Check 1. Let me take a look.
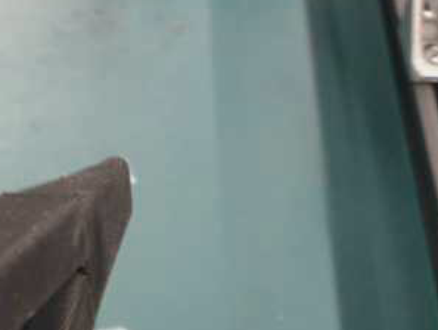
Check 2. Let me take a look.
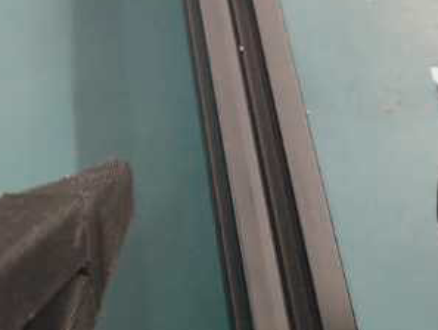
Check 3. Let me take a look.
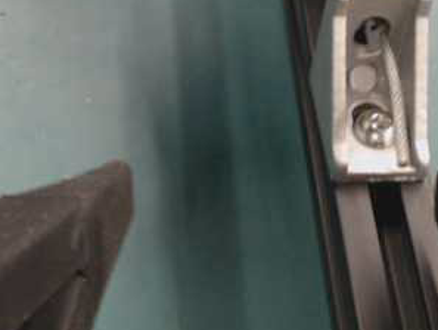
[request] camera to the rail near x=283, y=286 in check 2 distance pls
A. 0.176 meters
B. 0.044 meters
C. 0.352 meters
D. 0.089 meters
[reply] A
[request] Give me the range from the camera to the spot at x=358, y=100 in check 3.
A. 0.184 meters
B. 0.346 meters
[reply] A
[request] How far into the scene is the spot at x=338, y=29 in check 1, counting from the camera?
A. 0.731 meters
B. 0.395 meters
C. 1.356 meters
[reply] B
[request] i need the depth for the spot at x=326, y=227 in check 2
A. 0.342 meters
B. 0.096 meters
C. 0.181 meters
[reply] C
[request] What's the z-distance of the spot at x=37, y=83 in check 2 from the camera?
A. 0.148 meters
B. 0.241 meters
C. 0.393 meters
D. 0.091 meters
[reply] B
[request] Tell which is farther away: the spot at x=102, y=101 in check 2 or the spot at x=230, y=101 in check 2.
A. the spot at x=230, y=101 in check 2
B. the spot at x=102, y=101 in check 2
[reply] B
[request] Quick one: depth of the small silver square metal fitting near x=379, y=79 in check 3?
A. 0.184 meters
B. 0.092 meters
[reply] A
